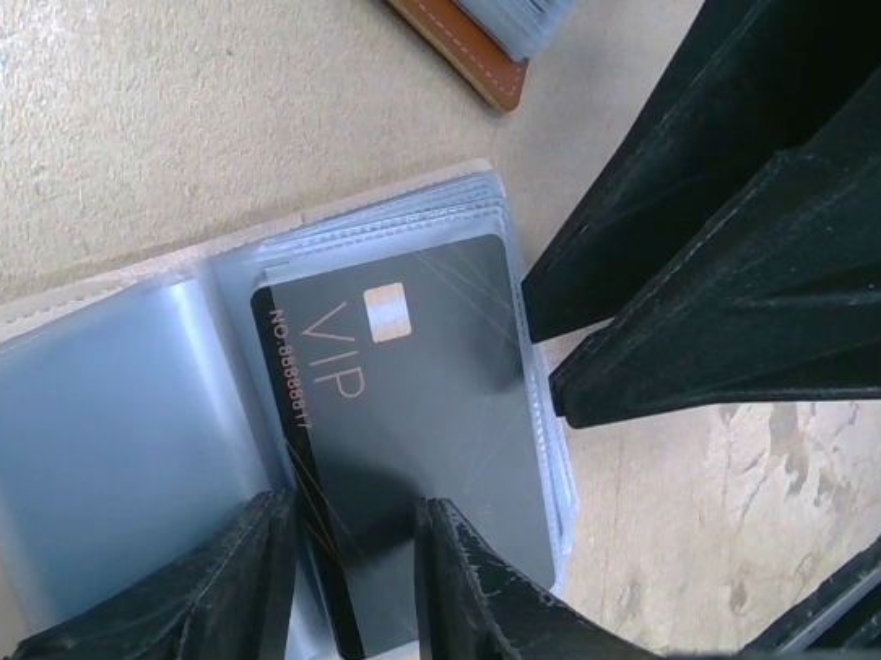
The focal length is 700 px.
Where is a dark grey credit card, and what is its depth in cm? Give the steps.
Pixel: (387, 332)
Edge pixels: (297, 476), (531, 420)
Size in pixels = sqrt((531 - 297)^2 + (476 - 420)^2) = 241 px
Actual size ≈ 5.5 cm
Depth = focal length * actual size / size in pixels = 700 * 5.5 / 241 = 16.0 cm
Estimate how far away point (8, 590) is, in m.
0.126
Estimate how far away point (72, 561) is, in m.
0.124
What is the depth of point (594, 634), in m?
0.076
